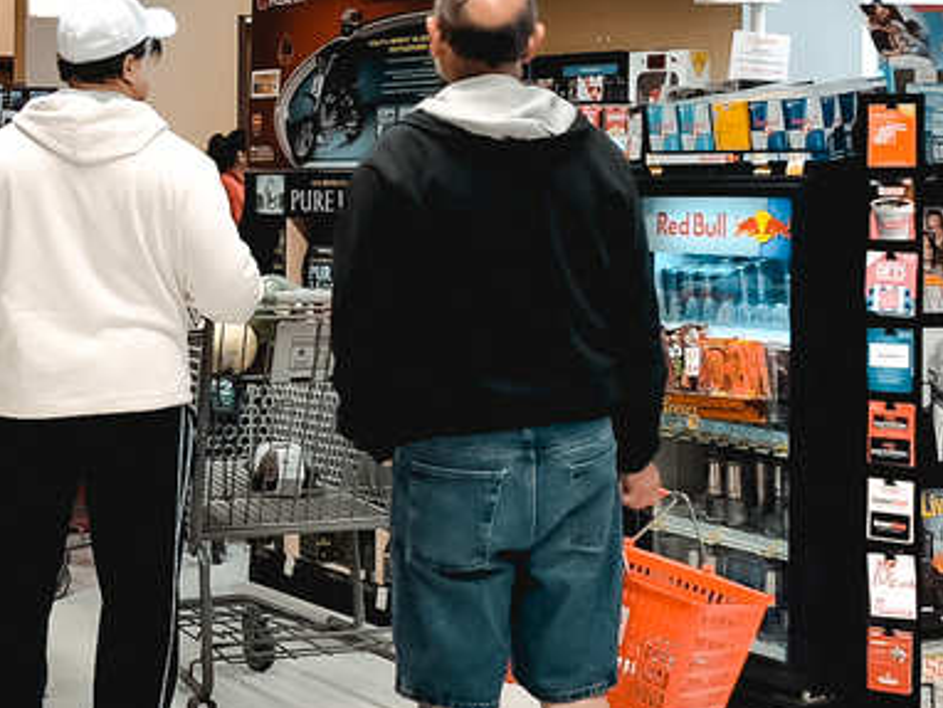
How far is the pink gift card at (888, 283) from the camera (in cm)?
401.2
